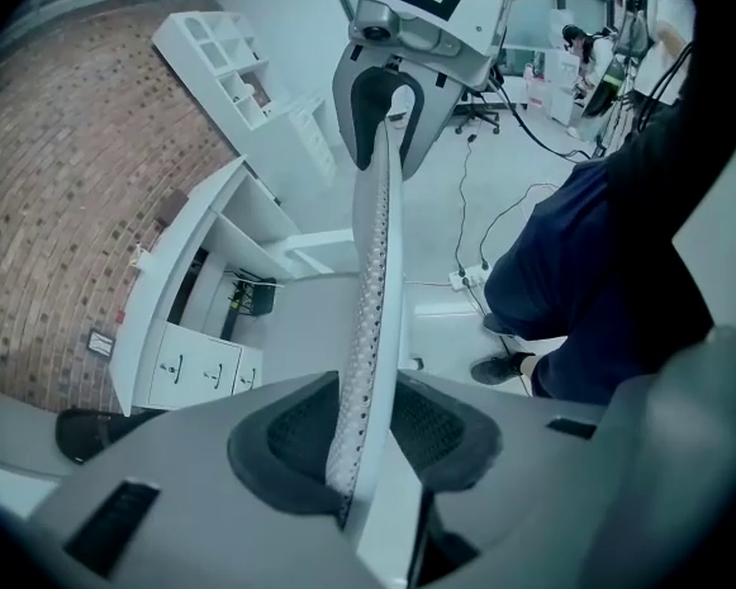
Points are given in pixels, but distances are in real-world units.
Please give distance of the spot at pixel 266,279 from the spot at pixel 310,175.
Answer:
about 0.95m
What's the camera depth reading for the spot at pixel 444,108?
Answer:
about 0.10m
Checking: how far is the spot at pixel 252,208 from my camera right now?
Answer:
about 1.00m
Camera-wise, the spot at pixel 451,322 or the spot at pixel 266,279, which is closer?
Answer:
the spot at pixel 451,322
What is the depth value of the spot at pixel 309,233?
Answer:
about 1.36m
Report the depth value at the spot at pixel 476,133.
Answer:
about 1.32m
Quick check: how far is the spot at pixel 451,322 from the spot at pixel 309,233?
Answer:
about 1.13m
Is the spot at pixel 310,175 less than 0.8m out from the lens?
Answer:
no
